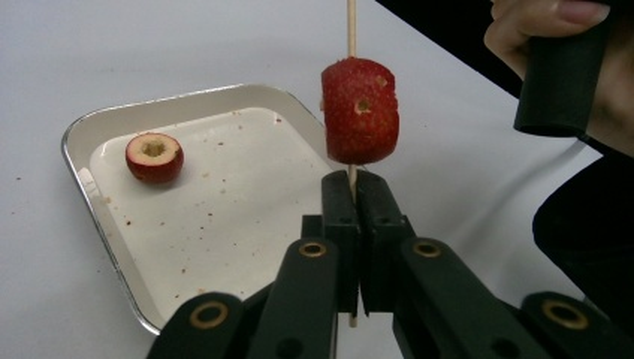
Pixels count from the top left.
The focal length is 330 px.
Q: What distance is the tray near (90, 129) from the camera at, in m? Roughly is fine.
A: 0.18 m
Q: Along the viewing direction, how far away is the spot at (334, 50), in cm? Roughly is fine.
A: 37 cm
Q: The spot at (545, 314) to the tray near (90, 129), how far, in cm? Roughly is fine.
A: 22 cm
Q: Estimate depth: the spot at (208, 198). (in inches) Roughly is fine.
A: 7 in
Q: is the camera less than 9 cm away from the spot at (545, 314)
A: Yes
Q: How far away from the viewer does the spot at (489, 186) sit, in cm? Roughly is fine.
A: 28 cm
